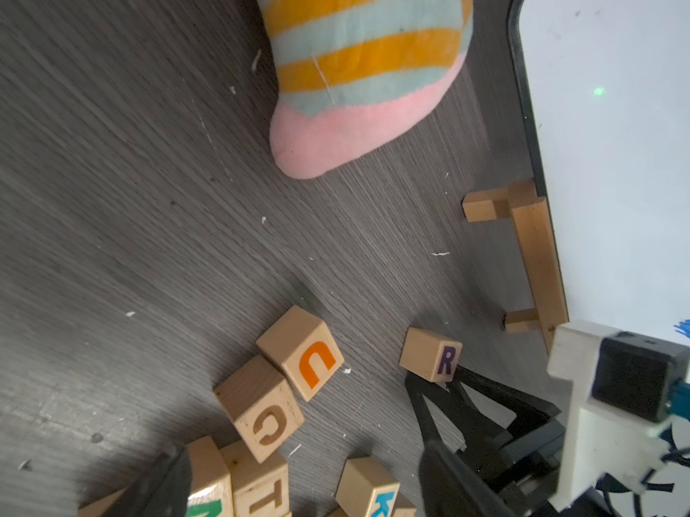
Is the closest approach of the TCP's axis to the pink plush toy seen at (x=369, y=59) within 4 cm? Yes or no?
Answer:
No.
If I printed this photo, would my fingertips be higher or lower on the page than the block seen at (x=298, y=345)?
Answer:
Lower.
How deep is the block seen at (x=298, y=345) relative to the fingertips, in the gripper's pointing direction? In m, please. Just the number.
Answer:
0.06
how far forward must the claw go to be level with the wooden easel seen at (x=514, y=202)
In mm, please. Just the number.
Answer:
156
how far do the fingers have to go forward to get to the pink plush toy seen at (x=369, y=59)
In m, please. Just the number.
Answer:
0.06
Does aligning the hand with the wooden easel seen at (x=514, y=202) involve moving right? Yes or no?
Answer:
Yes.
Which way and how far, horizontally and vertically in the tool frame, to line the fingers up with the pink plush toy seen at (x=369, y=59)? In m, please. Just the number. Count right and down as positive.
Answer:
(0.02, -0.10)
